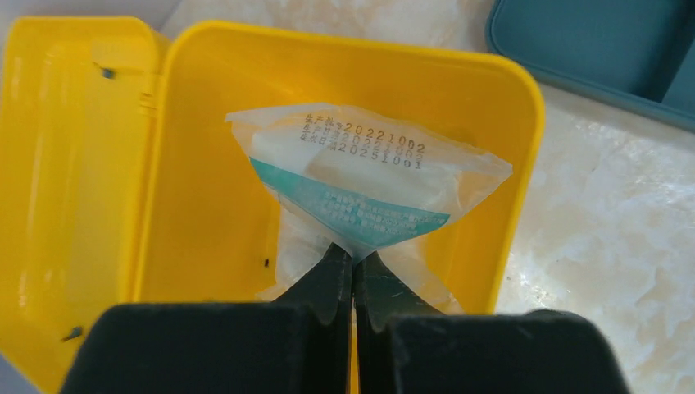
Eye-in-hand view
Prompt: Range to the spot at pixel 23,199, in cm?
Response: In this image, the depth of the spot at pixel 23,199 is roughly 24.8 cm.

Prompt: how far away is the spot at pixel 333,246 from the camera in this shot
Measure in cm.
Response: The camera sees the spot at pixel 333,246 at a depth of 12.4 cm.

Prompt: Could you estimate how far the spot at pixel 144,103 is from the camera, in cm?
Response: Relative to the camera, the spot at pixel 144,103 sits at a depth of 15.5 cm.

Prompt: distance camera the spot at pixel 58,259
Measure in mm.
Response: From the viewpoint of this photo, the spot at pixel 58,259 is 251 mm away.

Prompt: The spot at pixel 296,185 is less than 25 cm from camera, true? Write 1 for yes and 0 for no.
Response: 1

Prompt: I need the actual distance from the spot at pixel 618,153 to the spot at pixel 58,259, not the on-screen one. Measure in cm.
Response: A straight line from the spot at pixel 618,153 to the spot at pixel 58,259 would be 39.2 cm long.

